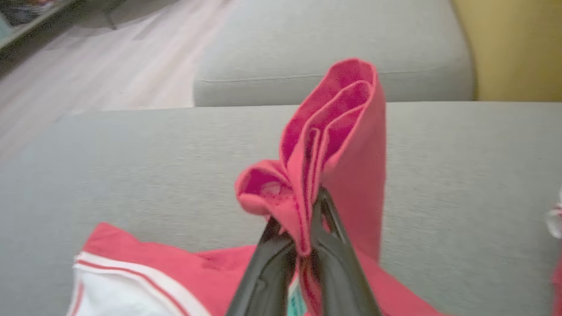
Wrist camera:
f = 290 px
- Estimate how far from the lens the spot at pixel (50, 258) is. Use inches.
- approximately 12.7 inches
- Estimate how far from the lens the spot at pixel (477, 260) is. Use inches.
- approximately 8.6 inches
- Estimate how far from the lens the spot at pixel (81, 158) is. Use inches.
- approximately 17.5 inches
